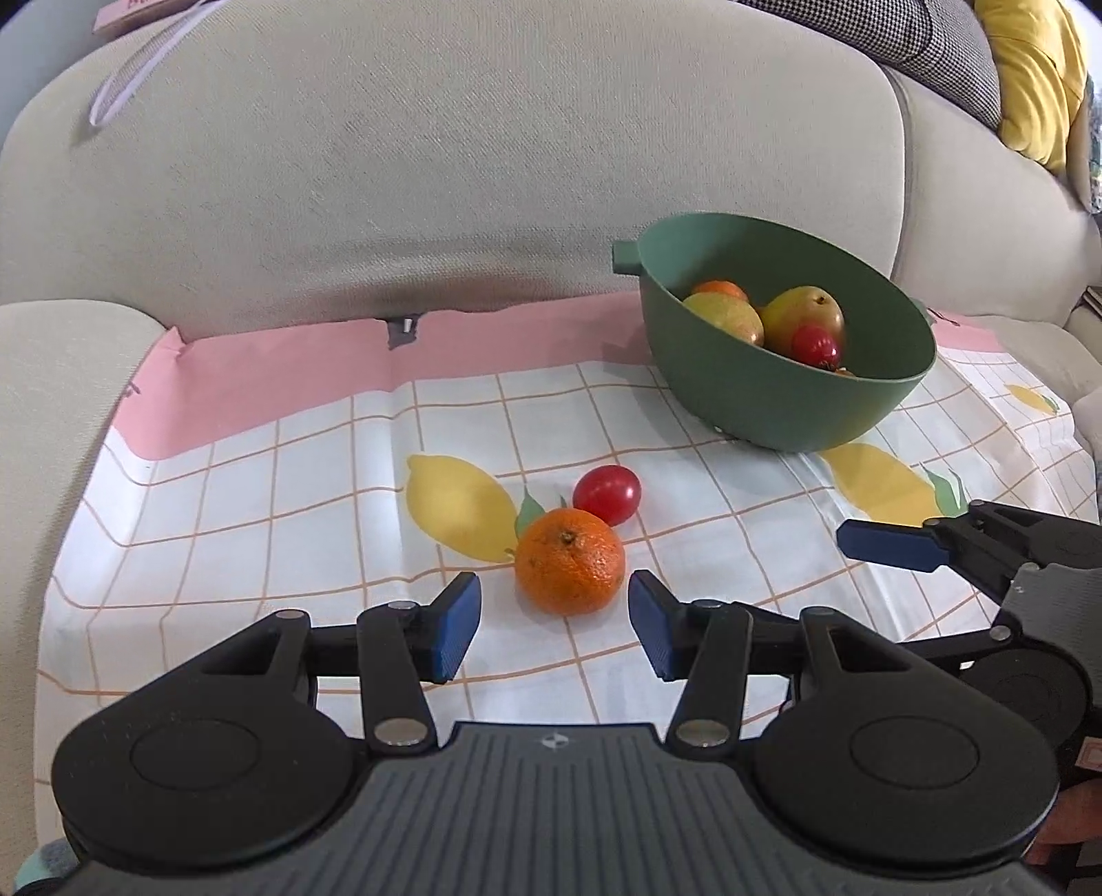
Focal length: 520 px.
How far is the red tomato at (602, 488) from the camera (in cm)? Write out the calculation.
Physical size ≈ 2.9 cm
Edge pixels: (581, 478), (638, 507)
Size in pixels = √((638 − 581)² + (507 − 478)²) = 64 px
Depth = focal length × physical size ÷ size in pixels = 520 × 2.9 ÷ 64 = 23.6 cm
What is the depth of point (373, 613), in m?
0.10
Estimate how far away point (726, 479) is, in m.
0.26
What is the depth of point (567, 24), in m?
0.29
